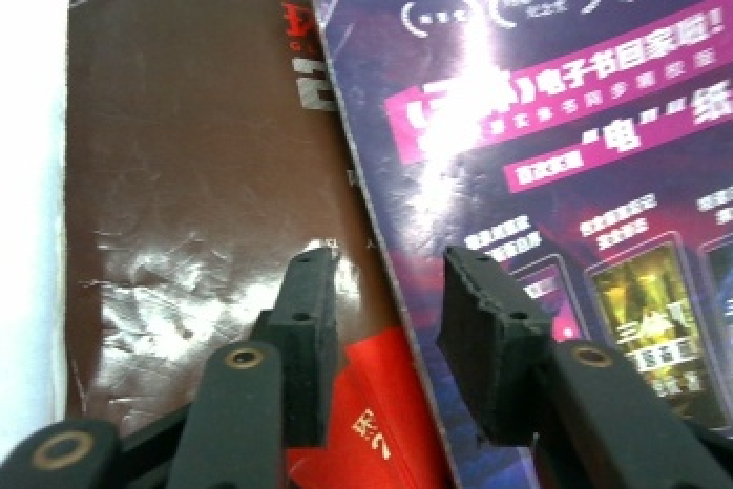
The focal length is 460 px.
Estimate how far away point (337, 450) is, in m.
0.108
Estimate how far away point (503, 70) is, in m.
0.162
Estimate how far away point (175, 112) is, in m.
0.128
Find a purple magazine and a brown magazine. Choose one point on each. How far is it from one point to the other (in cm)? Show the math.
Purple magazine: at (580, 158), depth ≈ 14.8 cm
Brown magazine: at (181, 210), depth ≈ 11.7 cm
Difference across the image ≈ 12.0 cm
Depth difference = 14.8 - 11.7 = 3.1 cm
Total distance = √(difference across the image² + depth difference²) = √(12.0² + 3.1²) = 12.4 cm
